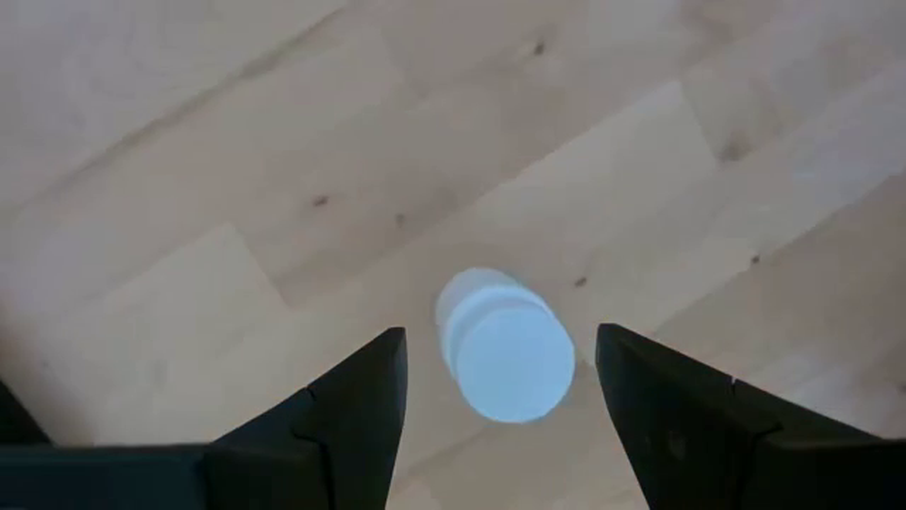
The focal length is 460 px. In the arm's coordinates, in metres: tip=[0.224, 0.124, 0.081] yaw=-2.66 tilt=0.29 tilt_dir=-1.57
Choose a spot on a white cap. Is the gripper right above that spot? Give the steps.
White cap: pixel (504, 337)
Where the gripper would land: (476, 313)
Gap right in the picture ≈ 0.008 m
Gap up in the picture ≈ -0.008 m
Picture right, in the arm's axes = (cos(yaw), sin(yaw)) = (cos(-2.66), sin(-2.66)) = (-0.886, -0.463)
Picture up, in the arm's axes = (-sin(yaw), cos(yaw)) = (0.463, -0.886)
Move = gap right × picture right + gap up × picture up = 0.008 × (-0.886, -0.463) + (-0.008) × (0.463, -0.886) = (-0.011, 0.003) m
Goal = tip + move = (0.224, 0.124) + (-0.011, 0.003) = (0.213, 0.127) m
Distance to move = √((-0.011)² + 0.003²) = 0.011 m
Lined up (within 0.02 m)? 0.011 < 0.02, so yes
